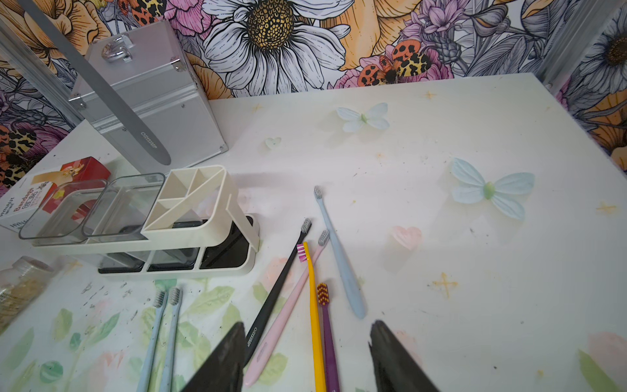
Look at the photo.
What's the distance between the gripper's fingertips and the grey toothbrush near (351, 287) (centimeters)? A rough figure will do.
Something like 18 cm.
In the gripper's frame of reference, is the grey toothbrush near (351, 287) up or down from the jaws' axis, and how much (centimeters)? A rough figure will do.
Shift 11 cm down.
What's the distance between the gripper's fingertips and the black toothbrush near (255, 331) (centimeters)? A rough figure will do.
Something like 18 cm.
